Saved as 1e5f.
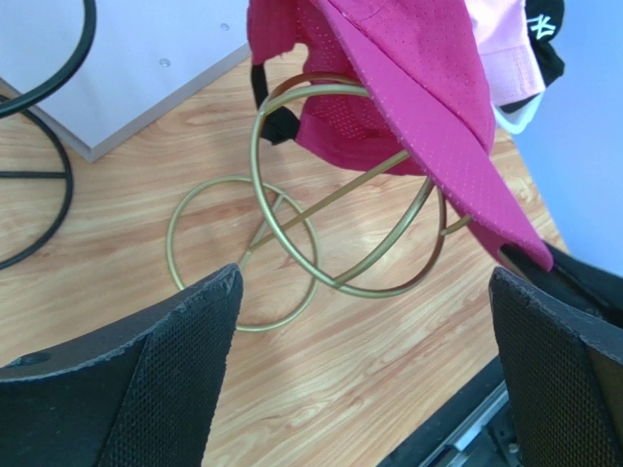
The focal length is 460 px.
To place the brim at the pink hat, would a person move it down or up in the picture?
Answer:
up
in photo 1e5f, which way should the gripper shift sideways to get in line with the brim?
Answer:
right
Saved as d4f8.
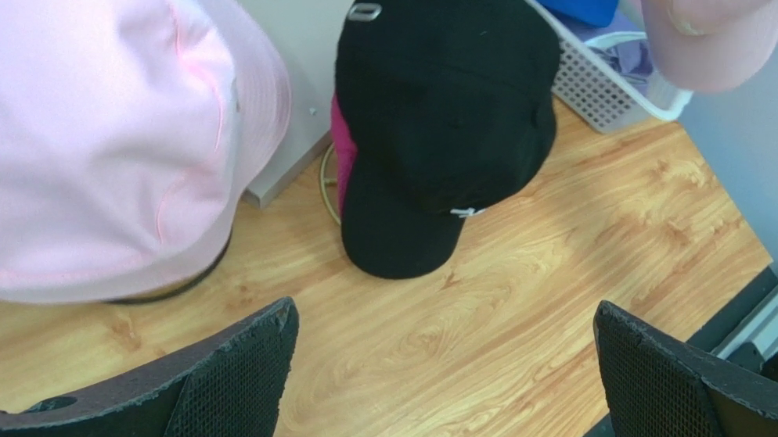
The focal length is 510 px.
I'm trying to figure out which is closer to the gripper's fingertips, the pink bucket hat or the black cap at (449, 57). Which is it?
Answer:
the pink bucket hat
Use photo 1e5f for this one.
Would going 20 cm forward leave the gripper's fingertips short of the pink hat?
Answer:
no
